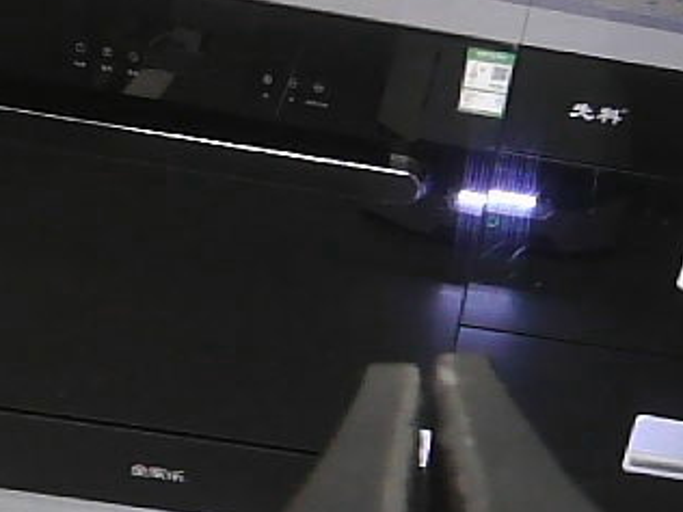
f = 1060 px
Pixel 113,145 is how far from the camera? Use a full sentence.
Pixel 113,145 is at a depth of 1030 mm.
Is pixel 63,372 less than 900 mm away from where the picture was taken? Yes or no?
no
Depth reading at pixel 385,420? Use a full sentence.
The estimated depth of pixel 385,420 from the camera is 103 mm.
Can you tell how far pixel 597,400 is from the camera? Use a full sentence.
The distance between the lens and pixel 597,400 is 1157 mm.
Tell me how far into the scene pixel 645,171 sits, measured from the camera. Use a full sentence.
The z-distance from the camera to pixel 645,171 is 1024 mm.
